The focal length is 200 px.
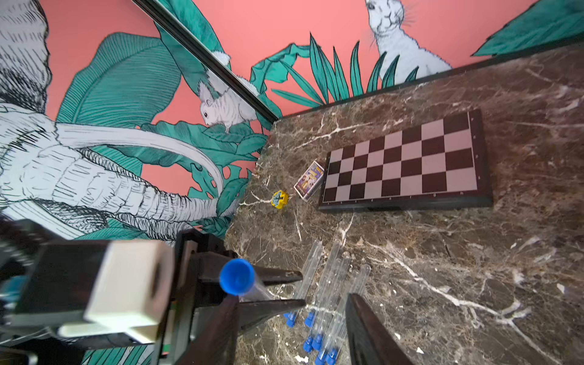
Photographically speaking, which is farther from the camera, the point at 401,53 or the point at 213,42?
the point at 213,42

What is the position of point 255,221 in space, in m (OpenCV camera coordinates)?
(-0.106, 0.100, 0.651)

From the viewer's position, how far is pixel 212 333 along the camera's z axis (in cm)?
6.9

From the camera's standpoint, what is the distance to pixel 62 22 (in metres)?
0.494

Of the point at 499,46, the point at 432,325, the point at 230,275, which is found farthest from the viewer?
the point at 499,46

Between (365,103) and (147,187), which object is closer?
(365,103)

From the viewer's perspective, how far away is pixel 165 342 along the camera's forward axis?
5.61 inches

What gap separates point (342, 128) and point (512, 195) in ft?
1.160

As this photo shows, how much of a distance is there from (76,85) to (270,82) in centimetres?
51.7

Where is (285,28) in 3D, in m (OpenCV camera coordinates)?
(-0.010, -0.371, 0.510)

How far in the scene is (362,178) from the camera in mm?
410

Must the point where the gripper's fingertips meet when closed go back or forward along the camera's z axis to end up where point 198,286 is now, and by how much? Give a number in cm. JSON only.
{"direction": "forward", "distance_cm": 6.1}

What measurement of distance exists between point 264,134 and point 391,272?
0.700 m

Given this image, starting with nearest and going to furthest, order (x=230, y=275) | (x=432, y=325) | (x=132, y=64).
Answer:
(x=230, y=275)
(x=432, y=325)
(x=132, y=64)

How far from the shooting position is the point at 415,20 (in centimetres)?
38.6

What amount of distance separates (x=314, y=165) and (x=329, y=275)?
0.256 m

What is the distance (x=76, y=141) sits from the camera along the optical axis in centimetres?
52.1

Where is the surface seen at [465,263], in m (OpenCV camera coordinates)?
(0.241, 0.096, 0.278)

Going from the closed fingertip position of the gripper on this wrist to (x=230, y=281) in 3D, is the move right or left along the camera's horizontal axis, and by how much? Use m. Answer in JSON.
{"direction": "left", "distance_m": 0.030}

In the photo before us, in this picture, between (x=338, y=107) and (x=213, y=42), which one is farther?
(x=213, y=42)

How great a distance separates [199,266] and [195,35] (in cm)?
74.2

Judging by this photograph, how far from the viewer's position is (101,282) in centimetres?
8.5

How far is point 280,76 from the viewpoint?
657 millimetres

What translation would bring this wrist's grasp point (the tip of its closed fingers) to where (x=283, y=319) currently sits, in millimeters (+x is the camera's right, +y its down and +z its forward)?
(-11, 212, 340)

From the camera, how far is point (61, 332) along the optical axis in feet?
0.274

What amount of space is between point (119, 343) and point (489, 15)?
63.3 cm

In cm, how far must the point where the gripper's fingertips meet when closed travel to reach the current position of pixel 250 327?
10.6
